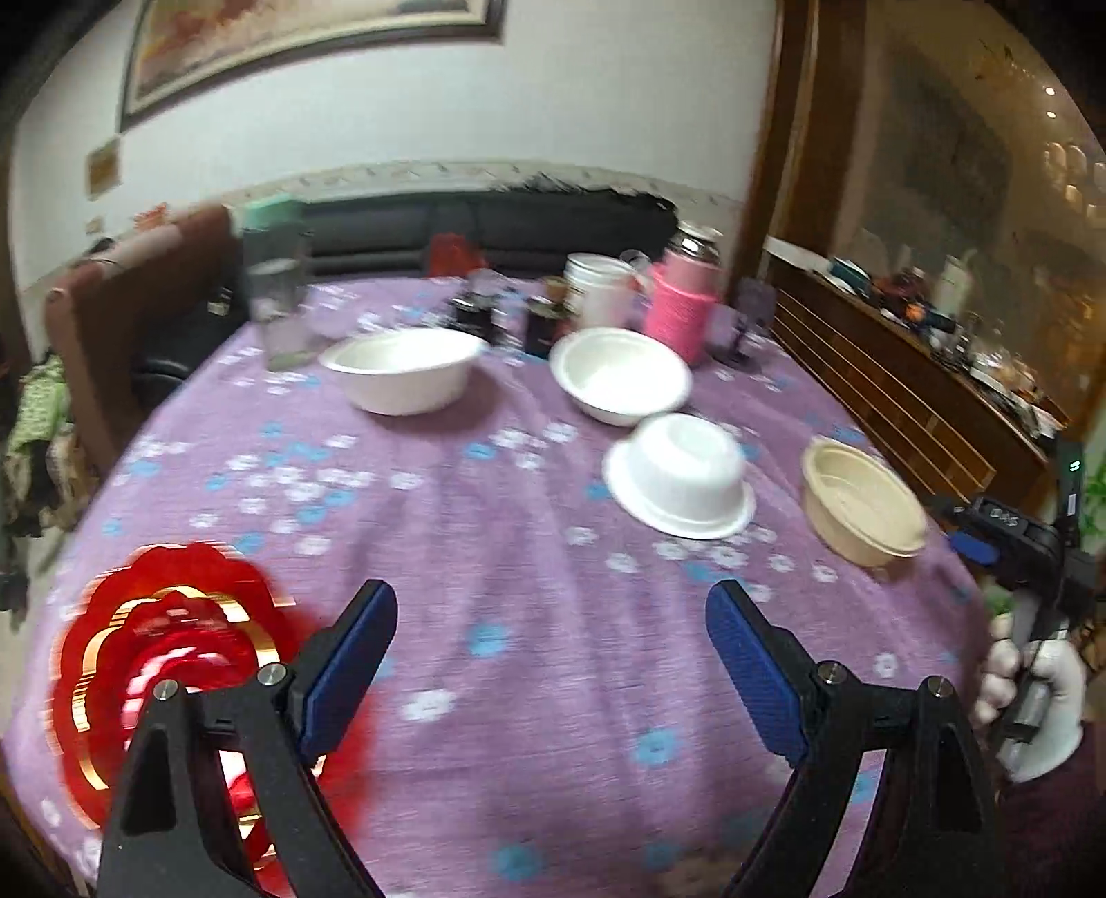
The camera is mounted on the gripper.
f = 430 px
Query: Pretend the robot grabs the bigger white bowl at column 381, row 381 and brings it to the smaller white bowl at column 677, row 475. Does the gripper carry it left or right in the frame?
Result: Right
Query: Check this for me: is the smaller white bowl at column 677, row 475 wider than 2 inches? Reply YES or NO.
Result: YES
